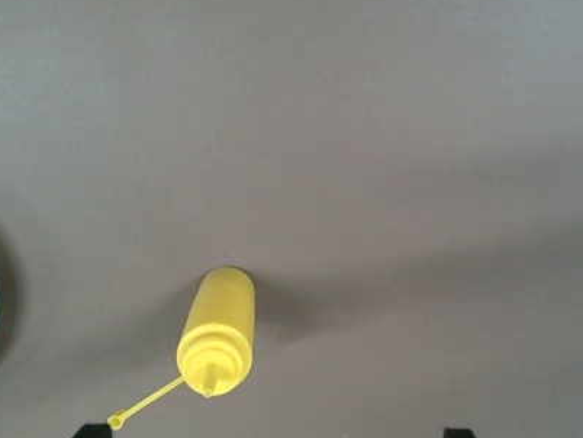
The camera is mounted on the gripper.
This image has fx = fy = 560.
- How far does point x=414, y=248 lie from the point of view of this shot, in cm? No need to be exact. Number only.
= 49
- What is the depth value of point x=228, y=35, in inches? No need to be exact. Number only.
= 18
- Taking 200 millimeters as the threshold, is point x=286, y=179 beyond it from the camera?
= Yes.
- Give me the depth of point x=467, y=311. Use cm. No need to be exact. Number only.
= 50
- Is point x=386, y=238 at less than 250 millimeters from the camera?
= No.
